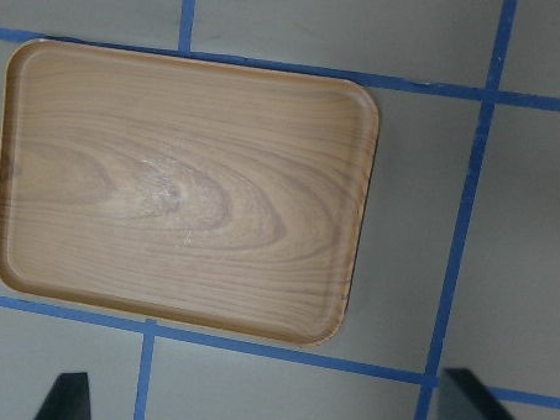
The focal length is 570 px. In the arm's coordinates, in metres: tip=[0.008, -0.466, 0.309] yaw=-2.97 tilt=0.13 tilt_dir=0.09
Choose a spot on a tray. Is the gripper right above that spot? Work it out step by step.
Tray: at (182, 192)
Going straight down, the gripper lands at: (283, 208)
Gap right in the picture ≈ -0.085 m
Gap up in the picture ≈ 0.015 m
Picture right, in the arm's axes = (cos(yaw), sin(yaw)) = (cos(-2.97), sin(-2.97)) = (-0.985, -0.171)
Picture up, in the arm's axes = (-sin(yaw), cos(yaw)) = (0.171, -0.985)
Move = gap right × picture right + gap up × picture up = -0.085 × (-0.985, -0.171) + 0.015 × (0.171, -0.985) = (0.086, 0.000) m
Goal = tip + move = (0.008, -0.466) + (0.086, 0.000) = (0.094, -0.466) m
Distance to move = √(0.086² + 0.000²) = 0.086 m
Lined up (within 0.02 m)? 0.086 ≥ 0.02, so no
